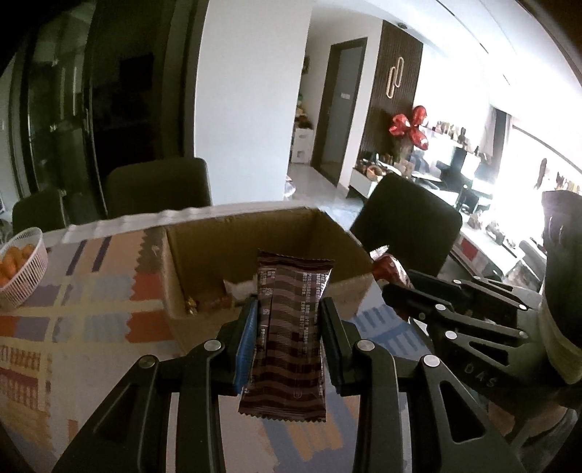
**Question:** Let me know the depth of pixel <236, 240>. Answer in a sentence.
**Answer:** The distance from the camera to pixel <236, 240> comes out to 0.31 m.

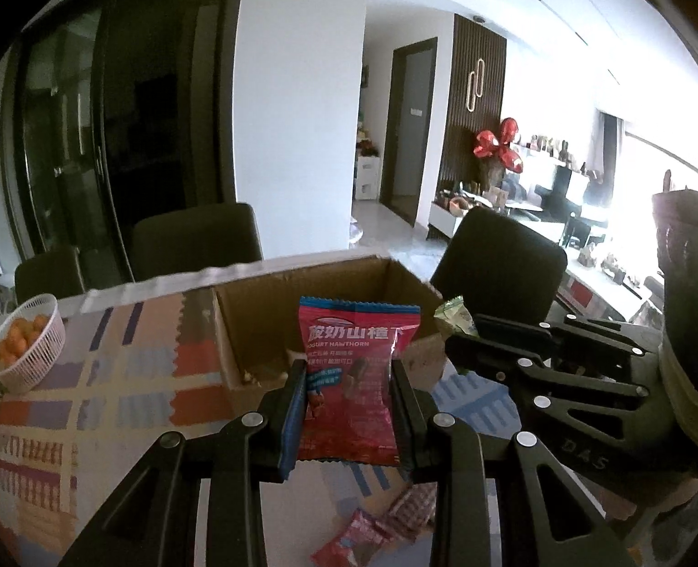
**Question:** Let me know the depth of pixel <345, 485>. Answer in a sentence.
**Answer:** The distance from the camera to pixel <345, 485> comes out to 0.25 m.

